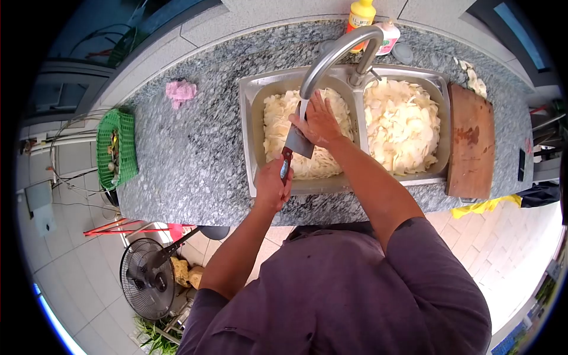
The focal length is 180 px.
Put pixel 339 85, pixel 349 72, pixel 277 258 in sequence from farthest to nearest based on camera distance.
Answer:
pixel 339 85
pixel 349 72
pixel 277 258

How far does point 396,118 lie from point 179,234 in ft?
6.16

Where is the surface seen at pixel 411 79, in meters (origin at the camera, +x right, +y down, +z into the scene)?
(0.417, -0.378, 0.474)

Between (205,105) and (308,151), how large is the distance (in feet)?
1.33

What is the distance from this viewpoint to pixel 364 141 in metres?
0.53

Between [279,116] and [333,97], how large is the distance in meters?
0.21

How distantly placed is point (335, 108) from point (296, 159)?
0.24 m

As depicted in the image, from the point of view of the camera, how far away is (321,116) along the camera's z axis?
450 millimetres

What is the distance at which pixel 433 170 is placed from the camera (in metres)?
0.53

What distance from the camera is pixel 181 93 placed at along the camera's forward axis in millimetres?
501

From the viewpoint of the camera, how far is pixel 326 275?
10.32 inches

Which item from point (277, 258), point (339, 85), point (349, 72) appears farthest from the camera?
point (339, 85)

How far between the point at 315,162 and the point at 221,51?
0.49 m

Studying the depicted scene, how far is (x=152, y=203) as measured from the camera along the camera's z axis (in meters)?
0.68

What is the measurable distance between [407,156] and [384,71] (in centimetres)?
29.3

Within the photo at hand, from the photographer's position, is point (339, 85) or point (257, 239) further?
point (339, 85)

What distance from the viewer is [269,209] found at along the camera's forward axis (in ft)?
1.25

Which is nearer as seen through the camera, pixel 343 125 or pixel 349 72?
pixel 349 72

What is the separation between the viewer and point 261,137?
2.072ft

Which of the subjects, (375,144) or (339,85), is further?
(339,85)

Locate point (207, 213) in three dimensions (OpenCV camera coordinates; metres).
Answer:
(-0.327, 0.106, 0.616)

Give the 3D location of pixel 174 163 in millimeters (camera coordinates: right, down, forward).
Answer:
(-479, -84, 603)

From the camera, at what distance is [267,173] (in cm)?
39.5
